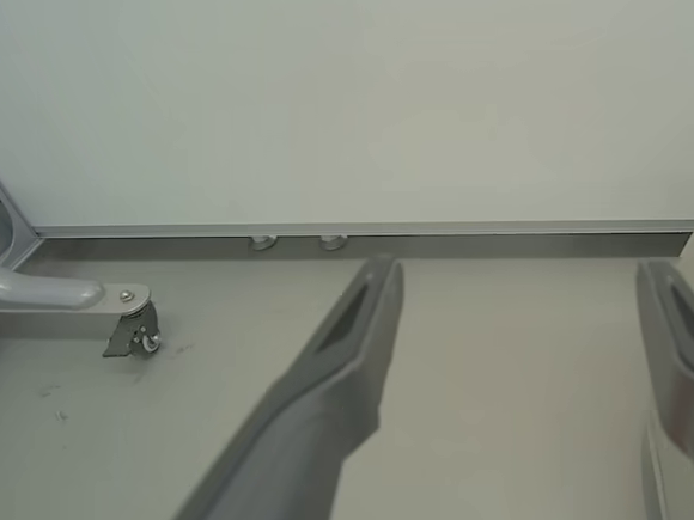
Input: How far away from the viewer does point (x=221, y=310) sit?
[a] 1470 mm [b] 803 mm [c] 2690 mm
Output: [b] 803 mm
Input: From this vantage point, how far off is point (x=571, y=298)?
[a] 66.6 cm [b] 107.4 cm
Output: [a] 66.6 cm
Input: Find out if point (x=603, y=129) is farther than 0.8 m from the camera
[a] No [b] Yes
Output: [a] No
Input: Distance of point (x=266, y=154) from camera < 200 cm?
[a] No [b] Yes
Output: [b] Yes
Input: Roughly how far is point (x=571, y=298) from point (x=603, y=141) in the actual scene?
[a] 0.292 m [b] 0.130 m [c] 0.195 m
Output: [c] 0.195 m
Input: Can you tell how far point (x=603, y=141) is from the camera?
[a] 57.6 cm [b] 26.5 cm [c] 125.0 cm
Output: [a] 57.6 cm
